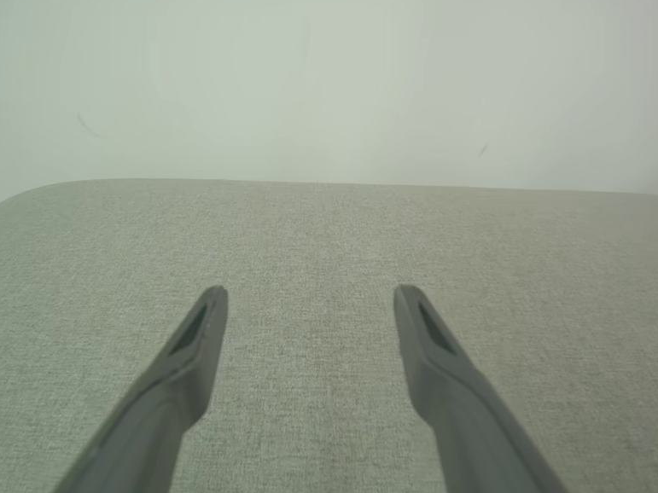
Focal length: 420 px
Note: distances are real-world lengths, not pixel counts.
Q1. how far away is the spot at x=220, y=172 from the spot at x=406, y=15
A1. 34.2 cm

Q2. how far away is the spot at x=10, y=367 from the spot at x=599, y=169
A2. 79.2 cm

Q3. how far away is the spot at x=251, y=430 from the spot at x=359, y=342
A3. 8.1 cm

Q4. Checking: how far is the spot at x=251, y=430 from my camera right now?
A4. 19.0 cm

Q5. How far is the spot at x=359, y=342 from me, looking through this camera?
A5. 23.9 cm

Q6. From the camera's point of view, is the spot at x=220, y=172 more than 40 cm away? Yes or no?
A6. yes

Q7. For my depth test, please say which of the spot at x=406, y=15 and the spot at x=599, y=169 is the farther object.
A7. the spot at x=599, y=169

